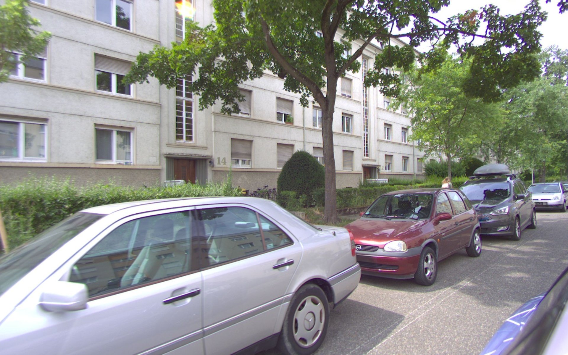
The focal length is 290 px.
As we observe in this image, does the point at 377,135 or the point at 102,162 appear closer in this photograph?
the point at 102,162

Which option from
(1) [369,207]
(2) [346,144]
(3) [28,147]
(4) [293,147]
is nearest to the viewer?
(1) [369,207]

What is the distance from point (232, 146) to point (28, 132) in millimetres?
9210

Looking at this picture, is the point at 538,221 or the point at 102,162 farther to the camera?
the point at 102,162

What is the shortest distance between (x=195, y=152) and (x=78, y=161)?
5.26m

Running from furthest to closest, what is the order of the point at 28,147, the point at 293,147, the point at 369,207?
the point at 293,147 > the point at 28,147 > the point at 369,207

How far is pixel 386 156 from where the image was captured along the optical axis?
2896 centimetres

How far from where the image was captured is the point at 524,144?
965 inches

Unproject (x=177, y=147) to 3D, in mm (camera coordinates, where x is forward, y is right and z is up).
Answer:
(15199, -5286, 1324)

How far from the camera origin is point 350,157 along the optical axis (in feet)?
82.2

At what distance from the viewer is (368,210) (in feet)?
19.3

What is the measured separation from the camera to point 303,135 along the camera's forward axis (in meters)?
21.1

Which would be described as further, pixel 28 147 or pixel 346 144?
pixel 346 144

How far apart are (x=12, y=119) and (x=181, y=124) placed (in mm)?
6697

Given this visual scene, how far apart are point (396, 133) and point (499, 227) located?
2428cm

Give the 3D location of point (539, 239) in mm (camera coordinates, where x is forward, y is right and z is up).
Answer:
(7313, 6450, -1575)

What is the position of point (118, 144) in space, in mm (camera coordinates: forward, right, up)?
(13770, -7564, 1340)

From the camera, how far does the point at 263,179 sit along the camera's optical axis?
1862cm

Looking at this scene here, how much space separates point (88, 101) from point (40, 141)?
2417 mm

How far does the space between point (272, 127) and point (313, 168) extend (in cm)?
633

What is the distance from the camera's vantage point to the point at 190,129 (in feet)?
52.7

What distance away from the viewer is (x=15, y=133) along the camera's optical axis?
37.4 feet

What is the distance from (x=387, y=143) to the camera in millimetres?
28712
